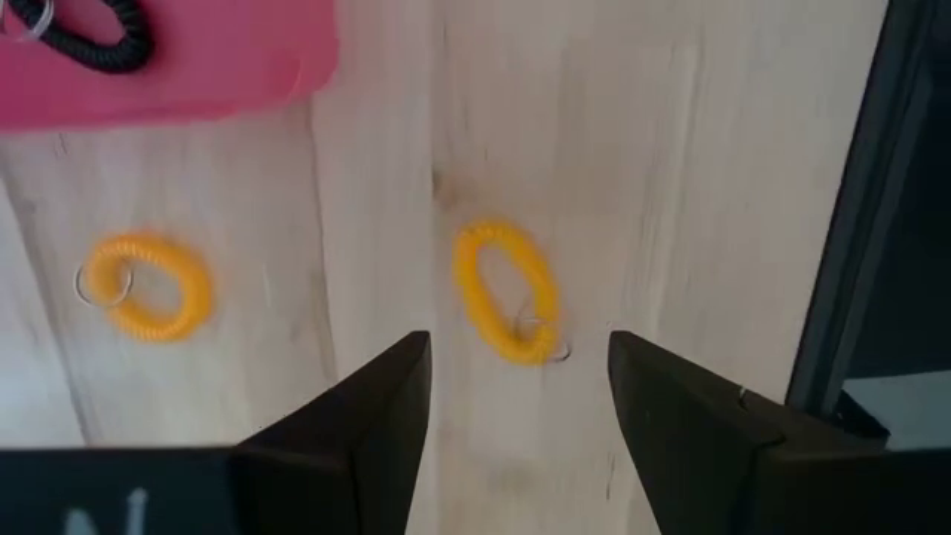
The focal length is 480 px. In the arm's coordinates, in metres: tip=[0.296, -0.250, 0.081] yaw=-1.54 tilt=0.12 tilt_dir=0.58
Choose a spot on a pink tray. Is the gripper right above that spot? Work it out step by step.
Pink tray: pixel (245, 51)
Where the gripper would land: (519, 267)
Error right in the picture ≈ -0.104 m
Error up in the picture ≈ 0.083 m
Picture right, in the arm's axes = (cos(yaw), sin(yaw)) = (cos(-1.54), sin(-1.54)) = (0.031, -1.000)
Picture up, in the arm's axes = (-sin(yaw), cos(yaw)) = (1.000, 0.031)
Move = error right × picture right + error up × picture up = -0.104 × (0.031, -1.000) + 0.083 × (1.000, 0.031) = (0.080, 0.107) m
Target = tip + move = (0.296, -0.250) + (0.080, 0.107) = (0.376, -0.143) m
Length of the move = √(0.080² + 0.107²) = 0.134 m
Lined up (within 0.02 m)? 0.134 ≥ 0.02, so no
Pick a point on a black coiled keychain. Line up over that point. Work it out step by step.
Black coiled keychain: pixel (121, 58)
Where the gripper would land: (519, 267)
Error right in the picture ≈ -0.148 m
Error up in the picture ≈ 0.080 m
Picture right, in the arm's axes = (cos(yaw), sin(yaw)) = (cos(-1.54), sin(-1.54)) = (0.031, -1.000)
Picture up, in the arm's axes = (-sin(yaw), cos(yaw)) = (1.000, 0.031)
Move = error right × picture right + error up × picture up = -0.148 × (0.031, -1.000) + 0.080 × (1.000, 0.031) = (0.075, 0.150) m
Target = tip + move = (0.296, -0.250) + (0.075, 0.150) = (0.371, -0.100) m
Length of the move = √(0.075² + 0.150²) = 0.168 m
Lined up before moving (within 0.02 m)? 0.168 ≥ 0.02, so no
